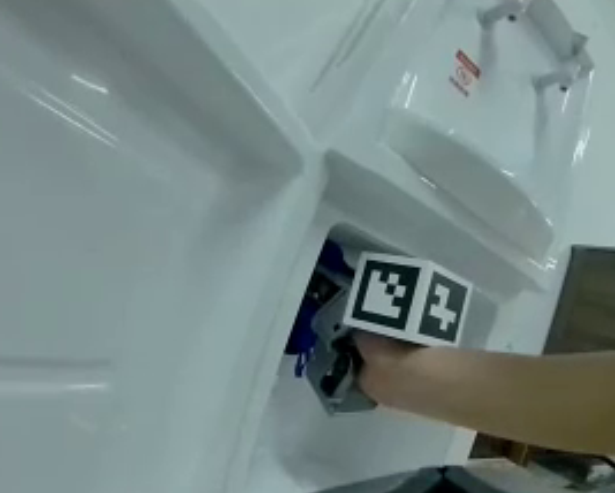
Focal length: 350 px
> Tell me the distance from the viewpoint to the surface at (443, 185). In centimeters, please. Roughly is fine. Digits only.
27
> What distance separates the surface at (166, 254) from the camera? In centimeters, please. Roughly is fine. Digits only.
22
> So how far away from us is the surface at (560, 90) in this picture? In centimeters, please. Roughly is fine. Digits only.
39
